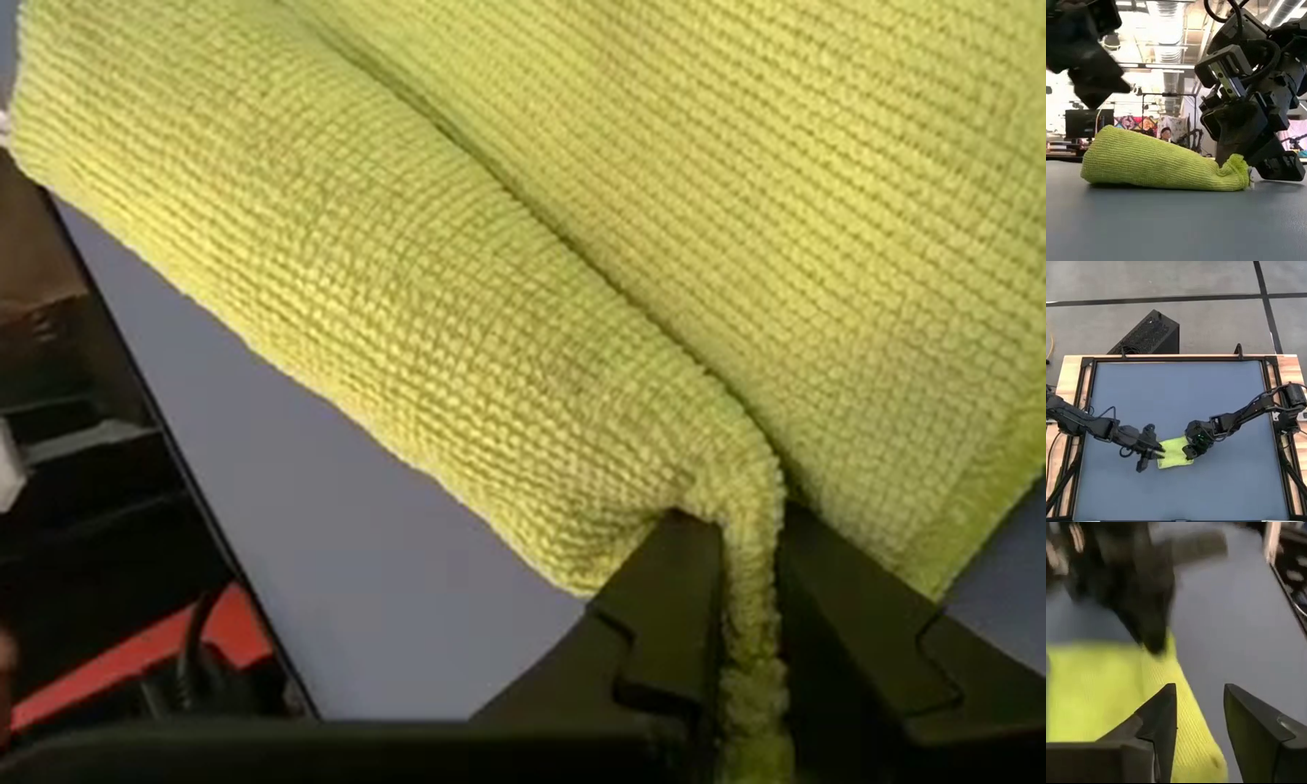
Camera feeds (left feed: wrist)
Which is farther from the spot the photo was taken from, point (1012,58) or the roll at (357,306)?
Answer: The roll at (357,306).
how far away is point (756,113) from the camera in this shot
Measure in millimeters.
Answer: 98 mm.
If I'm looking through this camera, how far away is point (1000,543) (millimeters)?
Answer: 91 mm.
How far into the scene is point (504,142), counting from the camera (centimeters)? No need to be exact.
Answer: 13 cm.
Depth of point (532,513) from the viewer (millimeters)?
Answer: 113 mm.
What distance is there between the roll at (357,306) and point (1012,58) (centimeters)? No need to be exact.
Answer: 8 cm.
